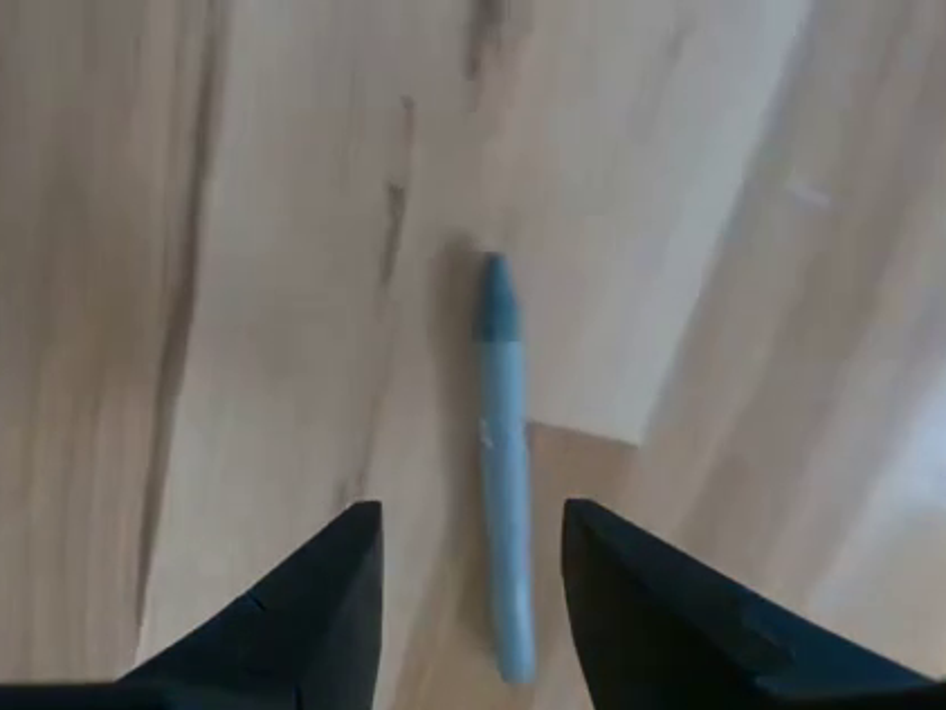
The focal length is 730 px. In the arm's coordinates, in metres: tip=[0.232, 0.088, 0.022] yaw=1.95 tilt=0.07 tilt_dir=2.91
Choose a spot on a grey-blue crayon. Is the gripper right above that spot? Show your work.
Grey-blue crayon: pixel (497, 322)
Where the gripper would land: (462, 452)
Offset right in the image ≈ 0.006 m
Offset up in the image ≈ 0.026 m
Image right, in the arm's axes = (cos(yaw), sin(yaw)) = (cos(1.95), sin(1.95)) = (-0.370, 0.929)
Image up, in the arm's axes = (-sin(yaw), cos(yaw)) = (-0.929, -0.370)
Move = offset right · image right + offset up · image up = 0.006 · (-0.370, 0.929) + 0.026 · (-0.929, -0.370) = (-0.026, -0.004) m
New position = tip + move = (0.232, 0.088) + (-0.026, -0.004) = (0.206, 0.084) m
Distance to move = √((-0.026)² + (-0.004)²) = 0.026 m
Lined up (within 0.02 m)? 0.026 ≥ 0.02, so no
